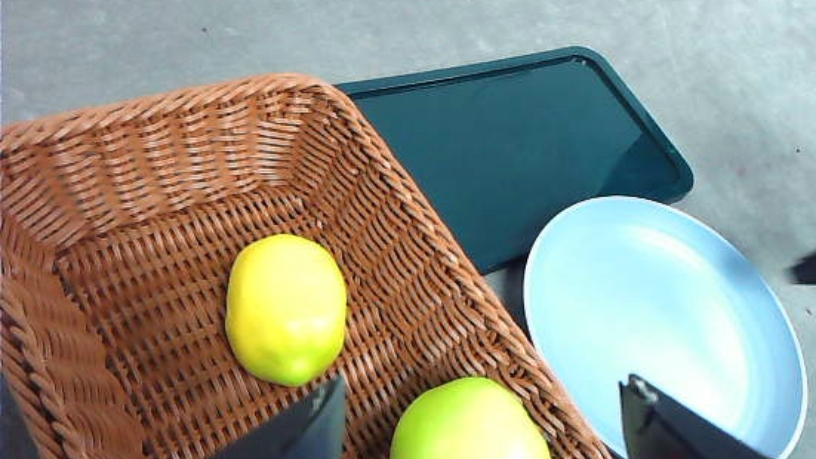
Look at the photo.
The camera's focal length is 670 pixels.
Along the line the hand is pointing, how far ahead of the fingertips does the plate seen at [633, 287] lie? Roughly is fine. 0.31 meters
Give me the side offset to the plate seen at [633, 287], measured from the fingertips. Roughly is fine. 0.10 meters to the right
State the lateral offset of the brown wicker basket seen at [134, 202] with respect to the gripper tips. Roughly is fine. 0.18 meters to the left
Measured only along the gripper's pointing direction, how far away from the fingertips is the brown wicker basket? Roughly is fine. 0.22 meters
